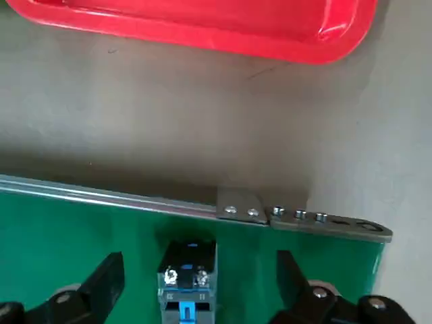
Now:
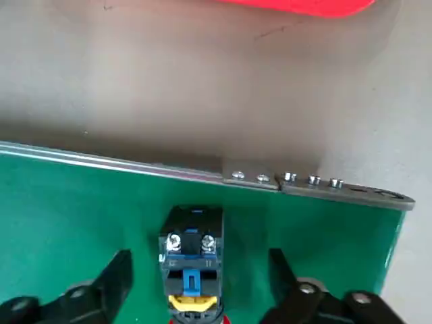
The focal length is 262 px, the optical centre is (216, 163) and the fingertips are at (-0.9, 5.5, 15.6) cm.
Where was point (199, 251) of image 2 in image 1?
[194, 285]
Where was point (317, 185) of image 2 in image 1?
[303, 219]
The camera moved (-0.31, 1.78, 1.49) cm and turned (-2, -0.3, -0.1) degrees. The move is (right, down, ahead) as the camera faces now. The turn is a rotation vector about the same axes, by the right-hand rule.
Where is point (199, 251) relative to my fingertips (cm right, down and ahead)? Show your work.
In image 1: (194, 285)
Lens distortion: small
Without the rotation = (194, 285) rotated by (2, 0.3, 0.1) degrees = (196, 274)
Disparity in y = 274 - 251 = 23 px
Pixels from centre = 274 - 163 = 111 px
Depth = (focal length · move down - pixels from centre · move ahead) / disparity = (262 · 1.78 - 111 · 1.49) / 23 = (466.36 - 165.39) / 23 = 300.97 / 23 = 13.1 cm
Right of the camera = (x - centre x) · depth / focal length = (199 - 216) · 13.1 / 262 = -0.8 cm
Down from the camera = (y - centre y) · depth / focal length = (251 - 163) · 13.1 / 262 = 4.4 cm
From the fingertips = (right, down, depth) - fingertips = (-0.8, 4.4, 13.1) - (-0.9, 5.5, 15.6) = (0.1, -1.1, -2.5) cm
Is that point where the fingertips would close? maybe
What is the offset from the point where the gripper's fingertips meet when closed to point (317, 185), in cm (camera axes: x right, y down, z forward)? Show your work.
In image 1: (303, 219)
Lens distortion: small
Without the rotation = (303, 219) rotated by (2, 0.3, 0.1) degrees = (304, 210)
Disparity in y = 210 - 185 = 25 px
Pixels from centre = 210 - 163 = 47 px
Depth = (focal length · move down - pixels from centre · move ahead) / disparity = (262 · 1.78 - 47 · 1.49) / 25 = (466.36 - 70.03) / 25 = 396.33 / 25 = 15.9 cm
Right of the camera = (x - centre x) · depth / focal length = (317 - 216) · 15.9 / 262 = 6.1 cm
Down from the camera = (y - centre y) · depth / focal length = (185 - 163) · 15.9 / 262 = 1.3 cm
From the fingertips = (right, down, depth) - fingertips = (6.1, 1.3, 15.9) - (-0.9, 5.5, 15.6) = (7.0, -4.2, 0.3) cm
Is that point where the fingertips would close? no
